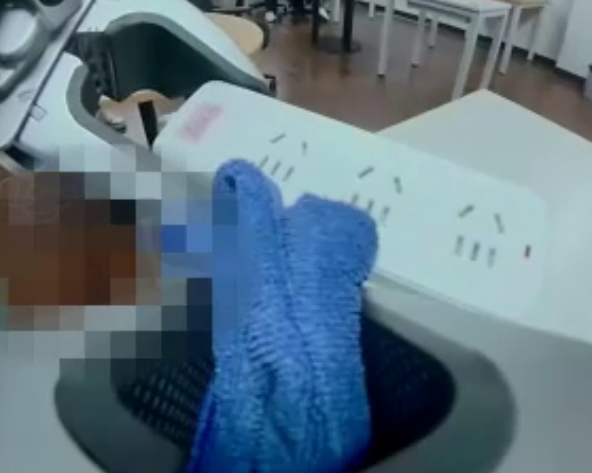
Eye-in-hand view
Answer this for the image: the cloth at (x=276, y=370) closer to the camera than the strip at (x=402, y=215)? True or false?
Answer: True
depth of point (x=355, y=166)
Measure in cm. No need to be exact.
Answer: Its depth is about 13 cm.
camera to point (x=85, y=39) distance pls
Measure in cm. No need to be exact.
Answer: I'd estimate 12 cm.
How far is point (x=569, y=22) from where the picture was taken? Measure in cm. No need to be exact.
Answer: About 213 cm.
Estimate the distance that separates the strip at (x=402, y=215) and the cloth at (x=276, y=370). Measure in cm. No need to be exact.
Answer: Roughly 7 cm in a straight line.
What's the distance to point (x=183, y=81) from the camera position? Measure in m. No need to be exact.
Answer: Somewhere near 0.17 m.
